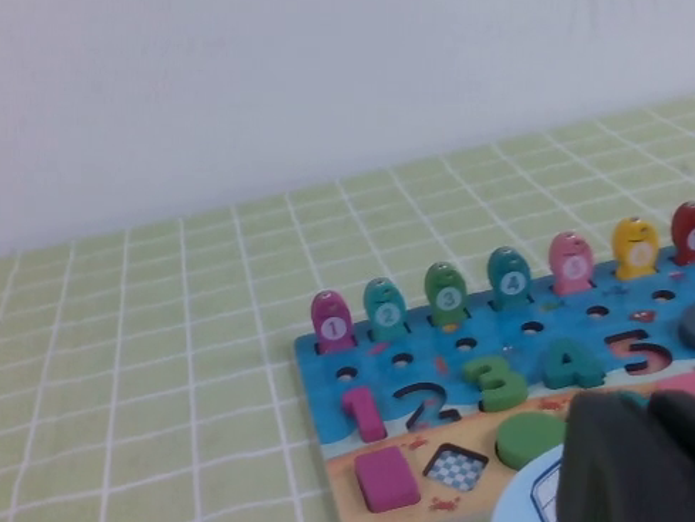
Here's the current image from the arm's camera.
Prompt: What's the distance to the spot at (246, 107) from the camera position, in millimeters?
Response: 737 millimeters.

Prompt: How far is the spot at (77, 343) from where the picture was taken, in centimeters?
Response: 57.8 centimeters.

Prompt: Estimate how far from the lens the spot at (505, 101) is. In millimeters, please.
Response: 792 millimeters.

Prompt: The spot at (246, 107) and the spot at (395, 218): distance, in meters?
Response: 0.168 meters.

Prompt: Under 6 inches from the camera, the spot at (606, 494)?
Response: Yes.

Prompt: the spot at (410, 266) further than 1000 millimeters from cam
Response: No.

